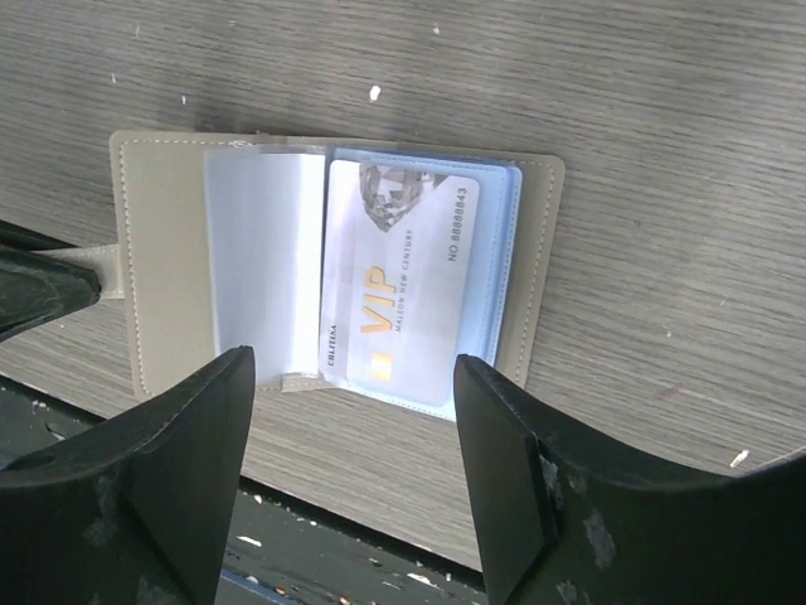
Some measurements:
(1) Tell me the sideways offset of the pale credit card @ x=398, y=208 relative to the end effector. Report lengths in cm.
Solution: Right 1.6 cm
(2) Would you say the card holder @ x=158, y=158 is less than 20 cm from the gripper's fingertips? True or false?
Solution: True
